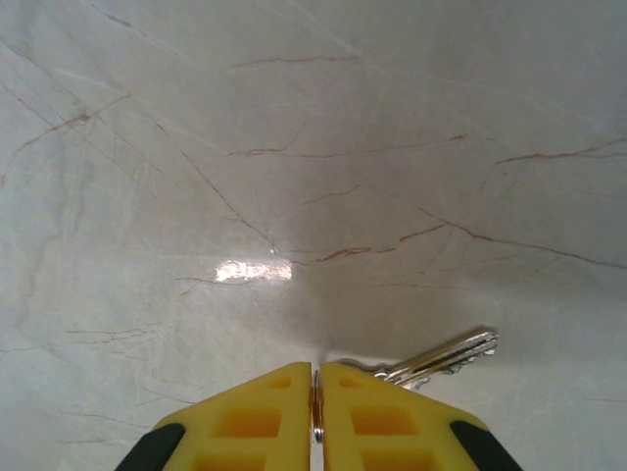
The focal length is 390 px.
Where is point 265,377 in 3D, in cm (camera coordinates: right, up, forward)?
(-0.9, -3.0, 8.1)

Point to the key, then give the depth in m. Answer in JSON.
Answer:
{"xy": [446, 355], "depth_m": 0.092}

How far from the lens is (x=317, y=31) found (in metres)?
0.066

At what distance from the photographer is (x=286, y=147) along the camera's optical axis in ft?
0.253

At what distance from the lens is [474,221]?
75 millimetres

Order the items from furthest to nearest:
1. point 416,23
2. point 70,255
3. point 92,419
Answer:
1. point 92,419
2. point 70,255
3. point 416,23

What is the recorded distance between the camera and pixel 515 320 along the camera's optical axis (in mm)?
83

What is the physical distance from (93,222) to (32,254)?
2.8cm

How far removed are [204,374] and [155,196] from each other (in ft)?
0.190

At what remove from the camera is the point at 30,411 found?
0.153m

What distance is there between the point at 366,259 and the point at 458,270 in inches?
0.75

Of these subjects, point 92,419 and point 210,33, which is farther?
point 92,419

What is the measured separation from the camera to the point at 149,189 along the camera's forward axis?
90 millimetres

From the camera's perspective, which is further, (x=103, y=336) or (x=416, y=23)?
(x=103, y=336)

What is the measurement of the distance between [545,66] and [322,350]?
7.7cm

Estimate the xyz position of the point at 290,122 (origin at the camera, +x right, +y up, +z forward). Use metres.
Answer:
(-0.004, 0.022, 0.075)

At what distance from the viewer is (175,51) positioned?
0.073 meters

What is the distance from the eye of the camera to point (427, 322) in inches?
3.49
